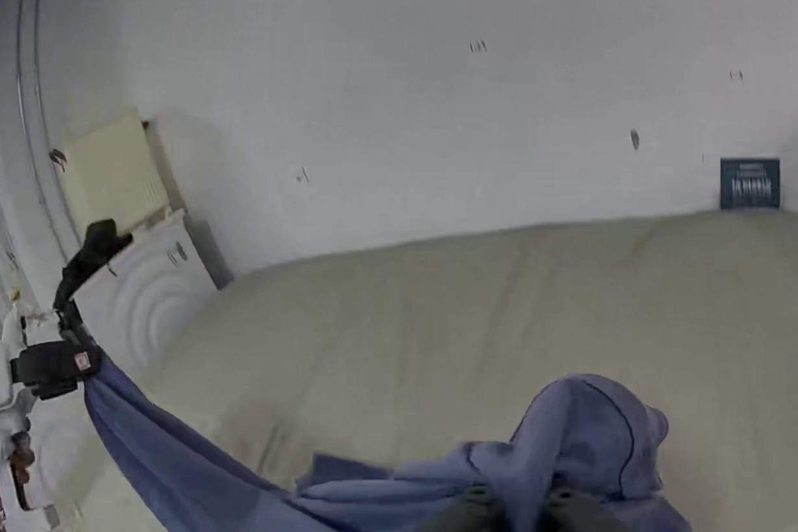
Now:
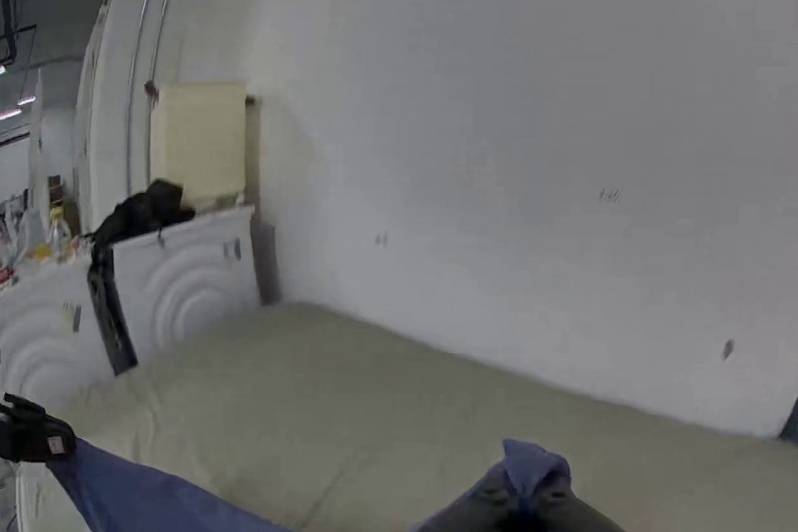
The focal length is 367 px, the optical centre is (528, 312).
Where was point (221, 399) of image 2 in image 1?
[207, 364]
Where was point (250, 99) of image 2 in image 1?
[145, 123]
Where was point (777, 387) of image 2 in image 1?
[695, 160]
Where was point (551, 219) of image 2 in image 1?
[437, 87]
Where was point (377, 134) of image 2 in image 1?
[266, 89]
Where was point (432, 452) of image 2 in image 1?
[397, 307]
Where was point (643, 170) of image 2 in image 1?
[499, 16]
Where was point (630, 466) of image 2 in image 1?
[577, 257]
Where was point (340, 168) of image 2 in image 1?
[244, 134]
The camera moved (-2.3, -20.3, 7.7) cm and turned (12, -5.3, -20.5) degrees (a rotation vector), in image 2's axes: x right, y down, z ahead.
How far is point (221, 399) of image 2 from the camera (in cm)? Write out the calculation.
Same point in image 1: (207, 364)
Lens distortion: too large to triangulate
Depth ≈ 63.3 cm
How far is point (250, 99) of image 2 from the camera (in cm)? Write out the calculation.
Same point in image 1: (145, 123)
Lens distortion: too large to triangulate
Depth ≈ 108.1 cm
